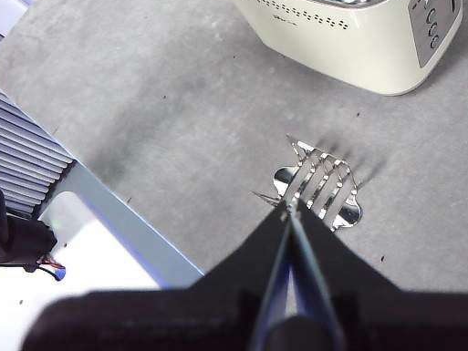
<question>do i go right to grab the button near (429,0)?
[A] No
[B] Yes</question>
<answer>B</answer>
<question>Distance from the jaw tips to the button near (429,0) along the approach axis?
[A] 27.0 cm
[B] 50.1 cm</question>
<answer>A</answer>
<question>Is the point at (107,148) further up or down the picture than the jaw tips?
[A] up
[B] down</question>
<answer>A</answer>
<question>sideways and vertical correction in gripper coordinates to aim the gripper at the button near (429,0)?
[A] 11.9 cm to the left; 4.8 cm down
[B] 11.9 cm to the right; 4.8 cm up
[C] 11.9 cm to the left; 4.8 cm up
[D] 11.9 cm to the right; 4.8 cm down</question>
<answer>B</answer>
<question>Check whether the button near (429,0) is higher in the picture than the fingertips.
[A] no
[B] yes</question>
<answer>B</answer>
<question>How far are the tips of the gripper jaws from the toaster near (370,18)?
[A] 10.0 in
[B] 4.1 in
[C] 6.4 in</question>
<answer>A</answer>
